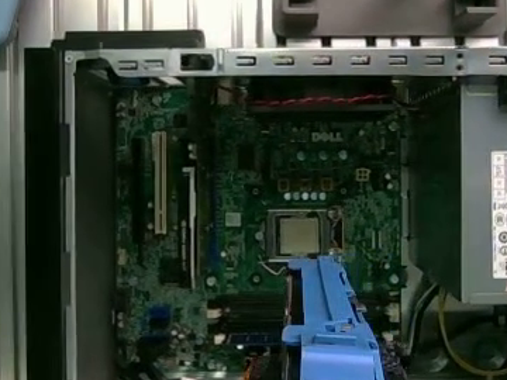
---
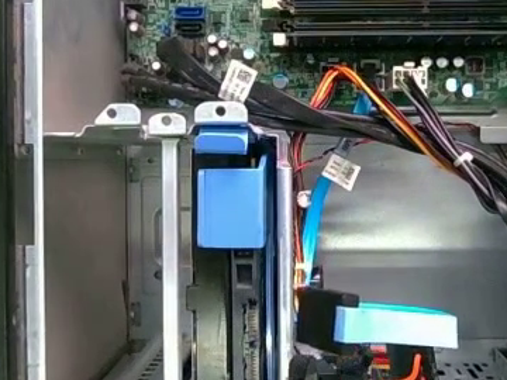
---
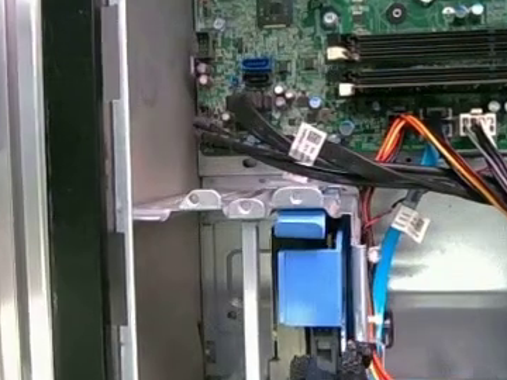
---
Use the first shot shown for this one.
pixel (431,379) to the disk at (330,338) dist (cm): 38
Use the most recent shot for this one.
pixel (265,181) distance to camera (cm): 34
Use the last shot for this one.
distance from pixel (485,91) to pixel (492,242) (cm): 9
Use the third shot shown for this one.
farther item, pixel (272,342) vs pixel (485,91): pixel (485,91)
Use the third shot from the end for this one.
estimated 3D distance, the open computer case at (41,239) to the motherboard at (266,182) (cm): 20
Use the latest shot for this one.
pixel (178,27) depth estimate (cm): 30
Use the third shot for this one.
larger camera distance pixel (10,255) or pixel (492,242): pixel (10,255)
